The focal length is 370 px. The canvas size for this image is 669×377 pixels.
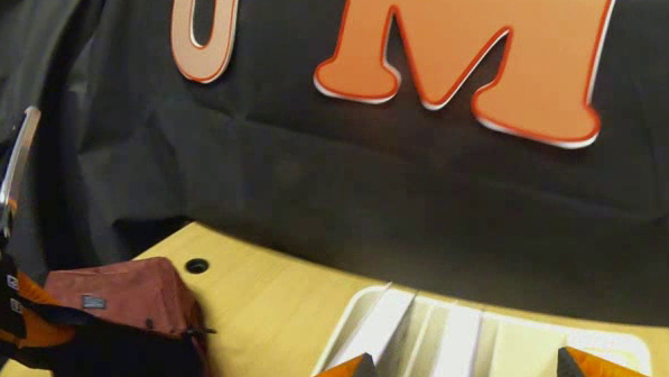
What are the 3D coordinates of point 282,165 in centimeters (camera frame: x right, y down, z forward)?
(-8.5, -4.1, 58.1)

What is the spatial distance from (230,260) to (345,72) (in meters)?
0.475

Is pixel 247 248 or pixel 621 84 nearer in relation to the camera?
pixel 621 84

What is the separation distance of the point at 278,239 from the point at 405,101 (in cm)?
39.9

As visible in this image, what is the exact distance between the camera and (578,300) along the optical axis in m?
0.483

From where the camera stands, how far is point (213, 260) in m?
0.704

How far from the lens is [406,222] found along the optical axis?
1.756 ft

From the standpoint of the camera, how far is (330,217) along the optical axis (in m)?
0.600

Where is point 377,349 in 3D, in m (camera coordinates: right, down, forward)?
(0.026, 0.142, 0.258)

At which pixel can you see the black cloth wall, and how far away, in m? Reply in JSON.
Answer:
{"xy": [452, 213], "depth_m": 0.490}

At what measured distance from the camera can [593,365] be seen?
0.094 metres

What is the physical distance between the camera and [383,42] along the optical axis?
40.5cm

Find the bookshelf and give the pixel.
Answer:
(586, 348)

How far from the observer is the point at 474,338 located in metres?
0.267

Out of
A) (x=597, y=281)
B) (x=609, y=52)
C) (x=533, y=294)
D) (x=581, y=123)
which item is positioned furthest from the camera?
(x=533, y=294)

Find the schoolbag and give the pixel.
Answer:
[121, 297]

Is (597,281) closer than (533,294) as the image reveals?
Yes

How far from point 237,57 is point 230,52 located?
0.053ft

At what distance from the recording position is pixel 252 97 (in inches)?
21.37

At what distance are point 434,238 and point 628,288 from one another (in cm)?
35.0
